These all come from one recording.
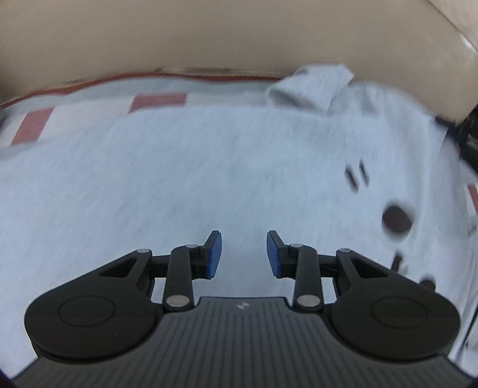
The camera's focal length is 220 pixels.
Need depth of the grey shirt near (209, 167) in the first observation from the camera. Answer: roughly 21.5 centimeters
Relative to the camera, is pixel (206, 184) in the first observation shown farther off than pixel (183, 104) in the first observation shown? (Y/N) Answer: N
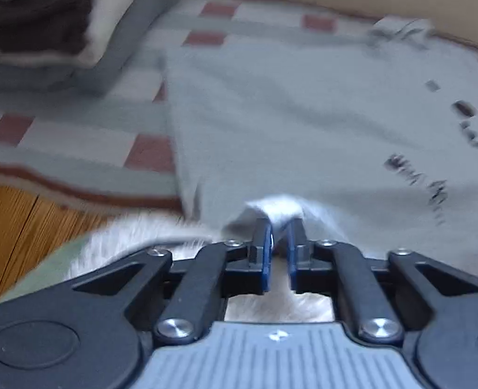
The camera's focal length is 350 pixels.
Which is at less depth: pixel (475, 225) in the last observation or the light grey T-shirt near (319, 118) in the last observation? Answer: pixel (475, 225) in the last observation
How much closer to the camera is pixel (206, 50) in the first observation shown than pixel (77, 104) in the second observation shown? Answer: 21.7 centimeters
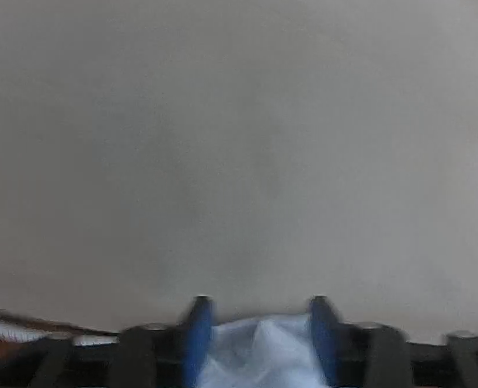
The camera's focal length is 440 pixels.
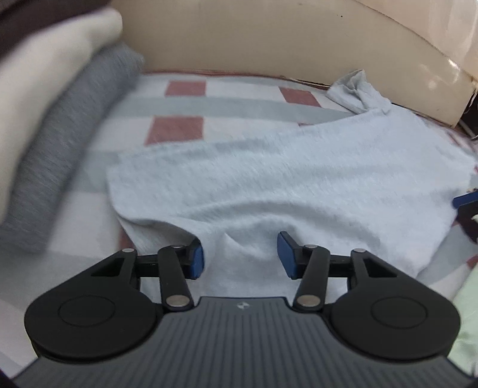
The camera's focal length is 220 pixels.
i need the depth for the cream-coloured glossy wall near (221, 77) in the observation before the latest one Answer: roughly 14.9 centimeters
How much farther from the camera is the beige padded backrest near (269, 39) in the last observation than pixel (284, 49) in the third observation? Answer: 22.9 centimeters
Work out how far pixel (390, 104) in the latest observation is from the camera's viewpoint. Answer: roughly 48.9 centimeters
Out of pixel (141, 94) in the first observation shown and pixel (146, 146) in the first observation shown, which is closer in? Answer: pixel (146, 146) in the first observation shown
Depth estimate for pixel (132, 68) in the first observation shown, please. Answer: roughly 24.5 centimeters
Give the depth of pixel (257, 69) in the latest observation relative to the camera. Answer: roughly 44.1 centimeters
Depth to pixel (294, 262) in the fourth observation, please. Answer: roughly 10.6 centimeters
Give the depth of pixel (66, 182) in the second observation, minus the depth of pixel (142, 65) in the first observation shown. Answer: 14.5 centimeters
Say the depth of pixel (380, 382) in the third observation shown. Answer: roughly 7.6 centimeters
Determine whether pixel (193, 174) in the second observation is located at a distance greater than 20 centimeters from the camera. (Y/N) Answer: Y
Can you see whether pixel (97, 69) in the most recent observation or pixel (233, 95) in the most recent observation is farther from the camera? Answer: pixel (233, 95) in the most recent observation
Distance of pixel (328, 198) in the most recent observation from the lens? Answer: roughly 23.6 centimeters
